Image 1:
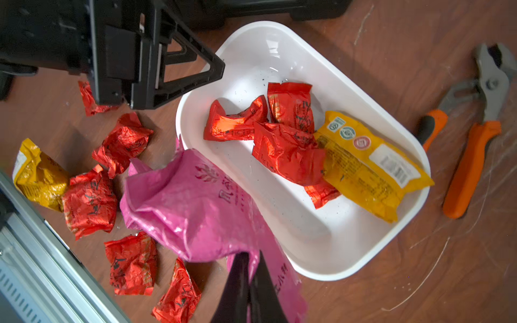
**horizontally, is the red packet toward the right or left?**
left

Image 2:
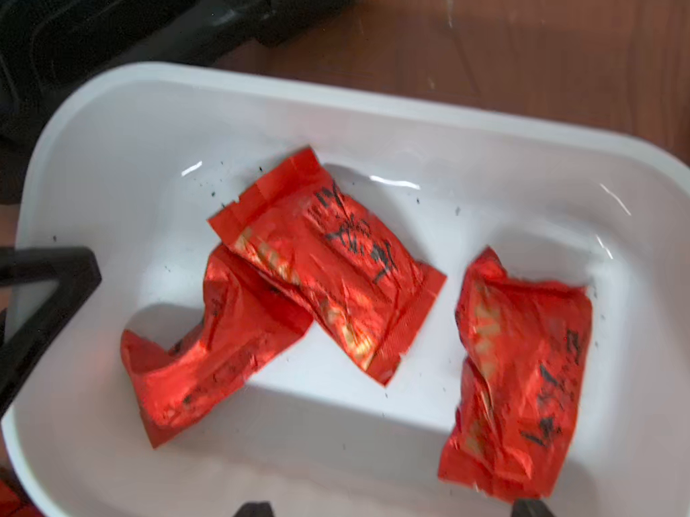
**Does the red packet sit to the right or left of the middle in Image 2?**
right

